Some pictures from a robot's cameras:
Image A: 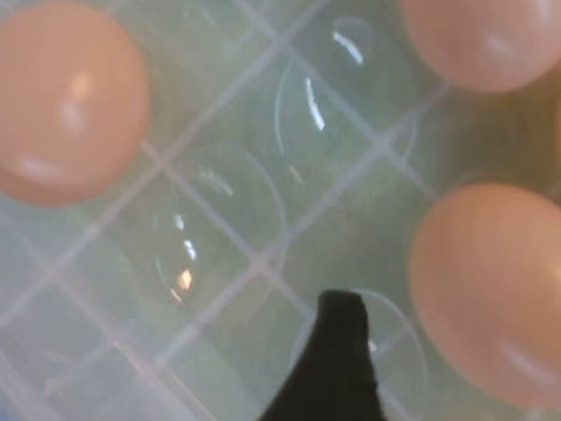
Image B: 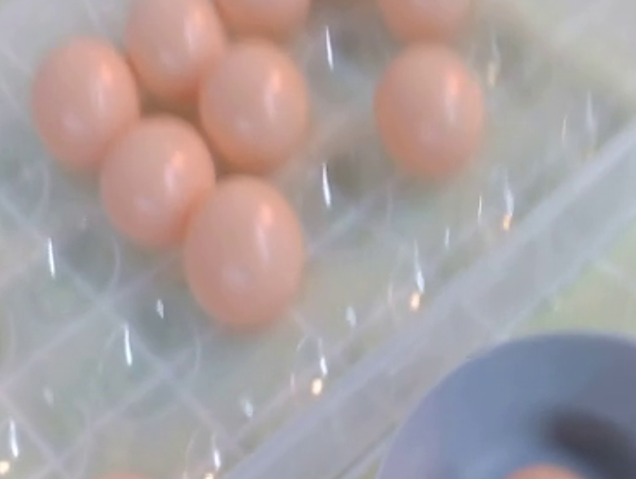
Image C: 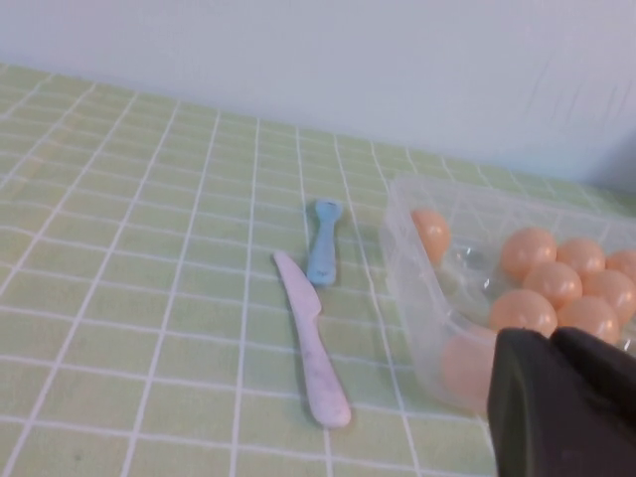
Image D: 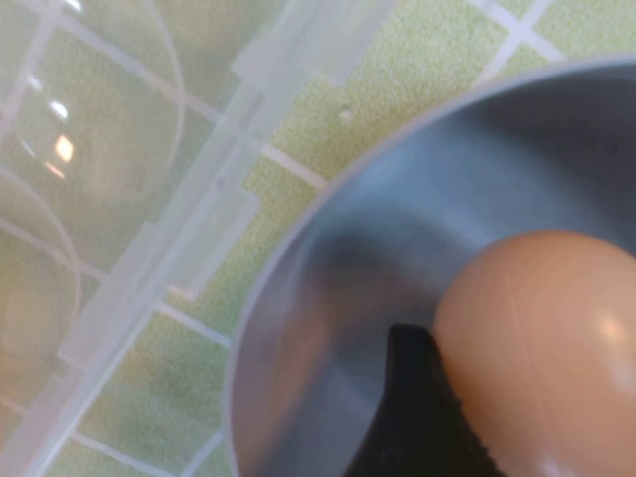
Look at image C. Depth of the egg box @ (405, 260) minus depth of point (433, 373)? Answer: Roughly 0.069m.
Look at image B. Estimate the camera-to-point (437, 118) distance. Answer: Roughly 0.395m.
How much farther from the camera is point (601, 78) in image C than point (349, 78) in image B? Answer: 0.308m.
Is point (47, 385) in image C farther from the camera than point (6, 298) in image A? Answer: Yes.
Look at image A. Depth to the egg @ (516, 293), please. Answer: Roughly 0.154m.
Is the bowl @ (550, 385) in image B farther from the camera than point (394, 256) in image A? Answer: Yes.
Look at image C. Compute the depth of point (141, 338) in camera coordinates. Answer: Roughly 0.361m.
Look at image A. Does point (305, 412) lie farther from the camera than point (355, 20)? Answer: No.
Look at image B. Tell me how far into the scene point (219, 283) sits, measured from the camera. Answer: Roughly 0.372m.
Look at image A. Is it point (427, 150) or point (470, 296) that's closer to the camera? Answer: Point (470, 296).
